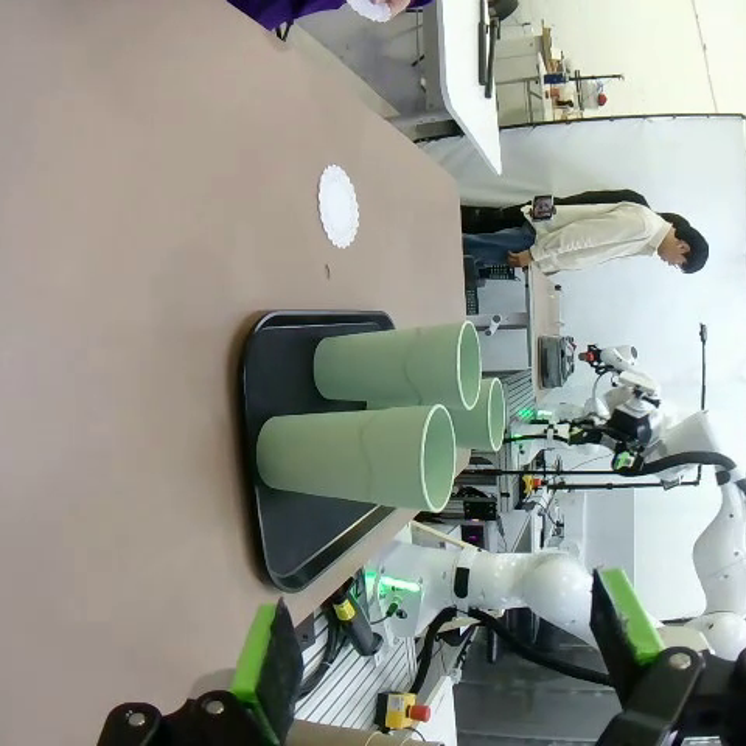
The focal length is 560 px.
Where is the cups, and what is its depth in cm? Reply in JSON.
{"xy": [369, 451], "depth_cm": 41.7}
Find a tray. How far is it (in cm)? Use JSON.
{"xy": [297, 544], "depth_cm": 54.0}
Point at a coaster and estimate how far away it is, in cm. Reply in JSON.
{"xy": [338, 207], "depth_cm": 63.9}
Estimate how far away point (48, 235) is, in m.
0.257
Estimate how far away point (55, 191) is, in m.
0.258
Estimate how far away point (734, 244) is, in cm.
316.1
